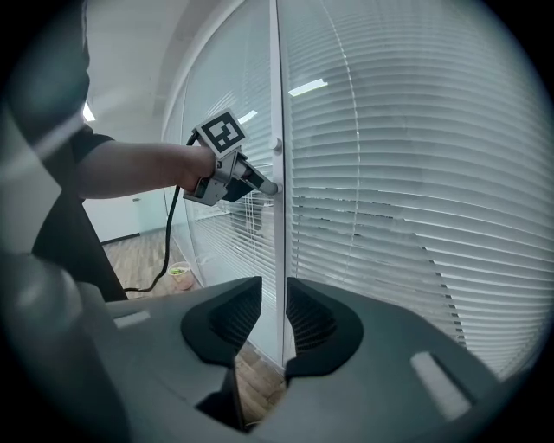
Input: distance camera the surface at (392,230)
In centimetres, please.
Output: I'd say 18.7 centimetres.
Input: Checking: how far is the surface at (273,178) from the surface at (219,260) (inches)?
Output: I'd say 21.4 inches.
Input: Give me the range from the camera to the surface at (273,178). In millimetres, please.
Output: 314 millimetres from the camera.
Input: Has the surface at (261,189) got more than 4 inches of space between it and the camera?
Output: Yes
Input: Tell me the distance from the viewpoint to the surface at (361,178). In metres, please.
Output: Roughly 0.212 metres.
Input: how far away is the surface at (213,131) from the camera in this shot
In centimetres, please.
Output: The camera is 16.6 centimetres from the surface at (213,131).
